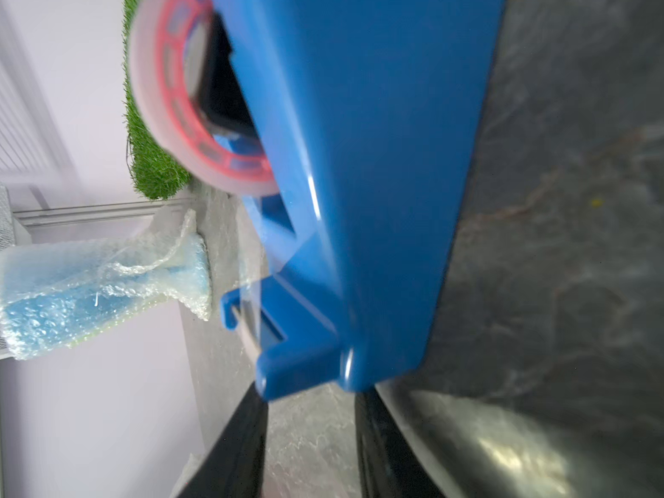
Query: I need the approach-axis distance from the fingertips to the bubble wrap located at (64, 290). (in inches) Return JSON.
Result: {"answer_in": 5.6}
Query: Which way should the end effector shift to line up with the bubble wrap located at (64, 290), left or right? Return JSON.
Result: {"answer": "left"}
